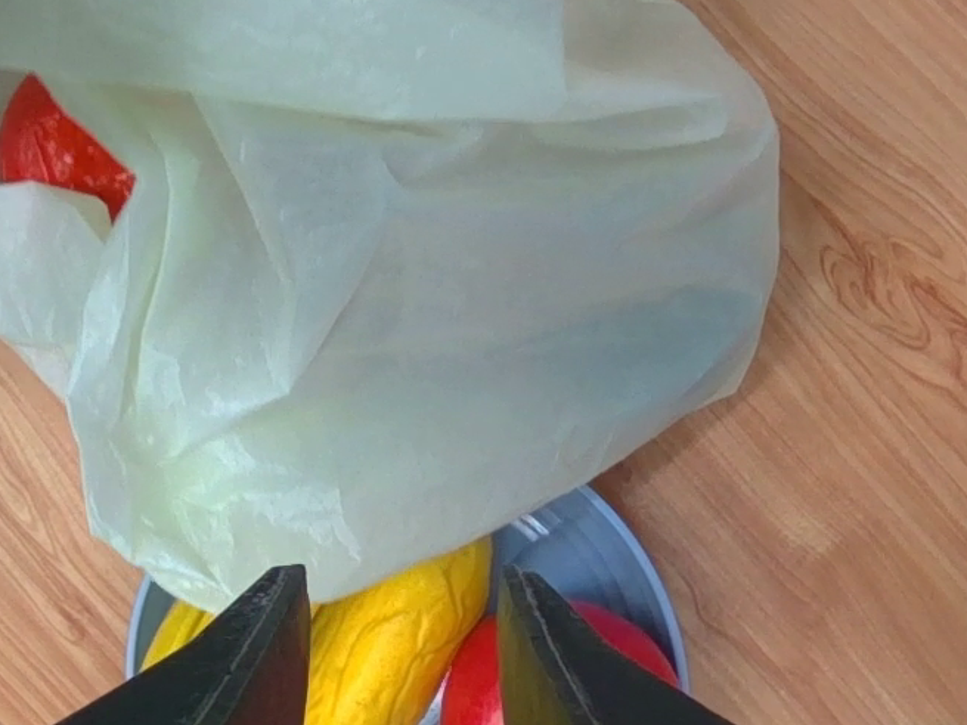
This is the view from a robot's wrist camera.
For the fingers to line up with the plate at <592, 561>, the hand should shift 7 centimeters right.
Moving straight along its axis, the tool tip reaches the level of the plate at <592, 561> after 11 centimeters.
